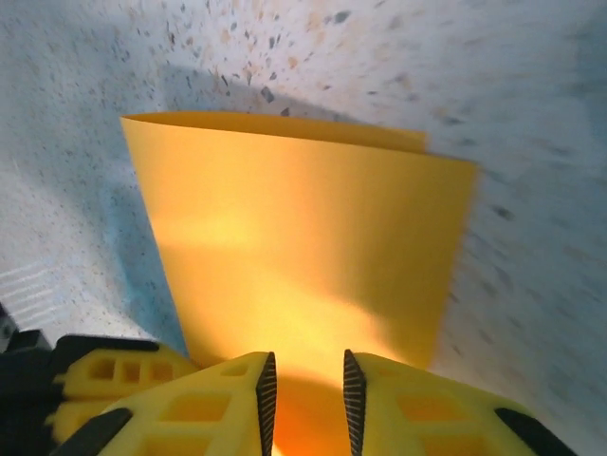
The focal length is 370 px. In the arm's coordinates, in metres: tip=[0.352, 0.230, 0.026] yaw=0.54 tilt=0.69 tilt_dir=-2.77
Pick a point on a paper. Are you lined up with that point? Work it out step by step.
Paper: pixel (294, 248)
Where the gripper would land if it went straight down: (348, 337)
Error right in the image ~ -0.016 m
Error up in the image ~ 0.024 m
Image right, in the arm's axes = (cos(yaw), sin(yaw)) = (cos(0.54), sin(0.54)) = (0.858, 0.514)
Image up, in the arm's axes = (-sin(yaw), cos(yaw)) = (-0.514, 0.858)
Move = error right * image right + error up * image up = -0.016 * (0.858, 0.514) + 0.024 * (-0.514, 0.858) = (-0.026, 0.012) m
Target = tip + move = (0.352, 0.230) + (-0.026, 0.012) = (0.326, 0.242) m
Length of the move = sqrt((-0.026)**2 + 0.012**2) = 0.029 m
Lined up (within 0.02 m)? 0.029 >= 0.02, so no
